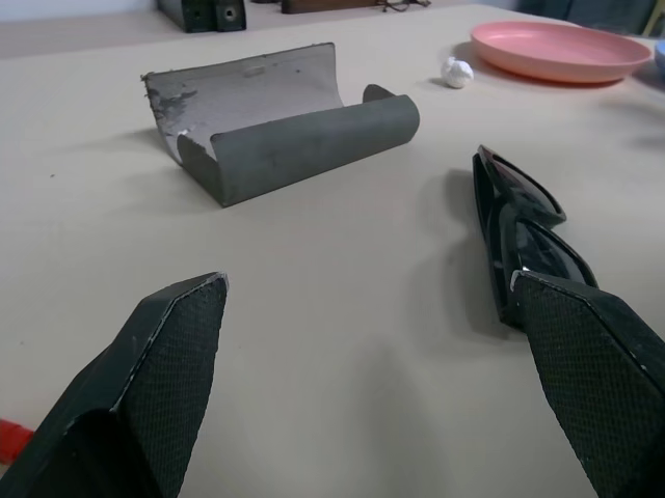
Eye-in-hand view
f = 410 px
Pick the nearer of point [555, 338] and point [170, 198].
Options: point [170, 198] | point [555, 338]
point [555, 338]
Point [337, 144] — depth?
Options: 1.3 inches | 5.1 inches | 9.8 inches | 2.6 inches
9.8 inches
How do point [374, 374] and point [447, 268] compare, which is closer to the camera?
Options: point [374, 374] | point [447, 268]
point [374, 374]
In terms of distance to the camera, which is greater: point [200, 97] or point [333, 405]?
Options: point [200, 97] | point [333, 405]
point [200, 97]
